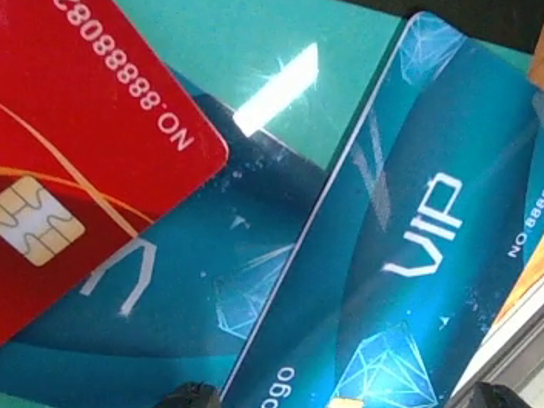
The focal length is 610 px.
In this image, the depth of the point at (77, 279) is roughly 8.9cm.
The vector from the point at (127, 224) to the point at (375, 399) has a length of 6.4cm.
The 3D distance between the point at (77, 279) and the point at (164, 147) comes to 2.3cm.
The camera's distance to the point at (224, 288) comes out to 10.0cm.
